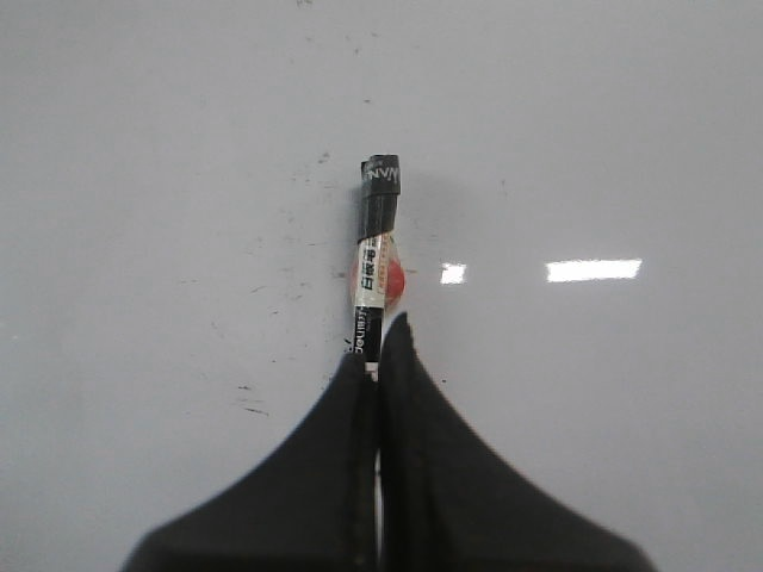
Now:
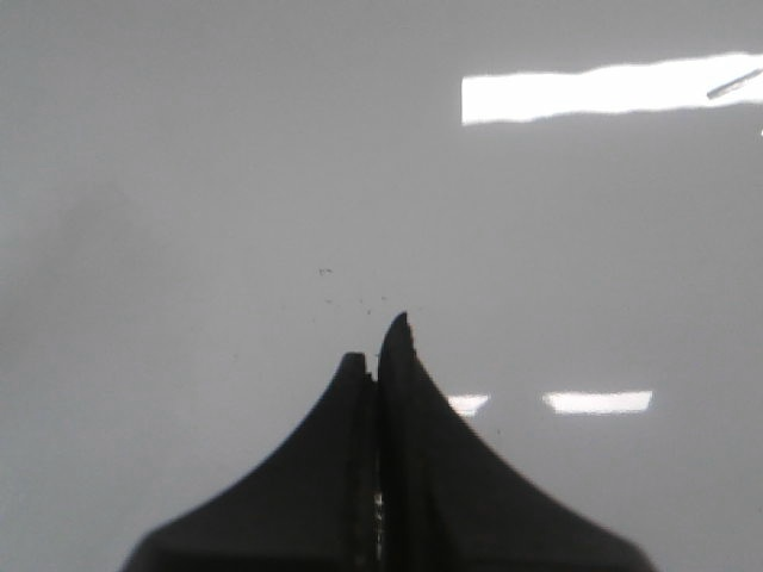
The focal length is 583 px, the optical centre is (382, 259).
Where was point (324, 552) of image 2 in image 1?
on the gripper
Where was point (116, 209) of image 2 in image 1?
out of view
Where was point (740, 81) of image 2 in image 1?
out of view
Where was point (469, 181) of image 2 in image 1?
out of view
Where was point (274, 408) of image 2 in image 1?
[250, 158]
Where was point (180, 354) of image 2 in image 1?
[138, 99]
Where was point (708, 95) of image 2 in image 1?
out of view
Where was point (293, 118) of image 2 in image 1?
out of view
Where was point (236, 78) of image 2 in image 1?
out of view
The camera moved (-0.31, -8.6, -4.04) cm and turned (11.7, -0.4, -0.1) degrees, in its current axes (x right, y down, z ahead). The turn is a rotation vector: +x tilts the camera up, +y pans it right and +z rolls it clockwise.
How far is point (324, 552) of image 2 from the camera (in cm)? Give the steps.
Same point in image 1: it moves with the camera, so can't triangulate
Depth by eye ~ 5.4 cm
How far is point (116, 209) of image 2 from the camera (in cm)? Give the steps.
Same point in image 1: out of view, so can't triangulate
Depth by eye ~ 42.8 cm
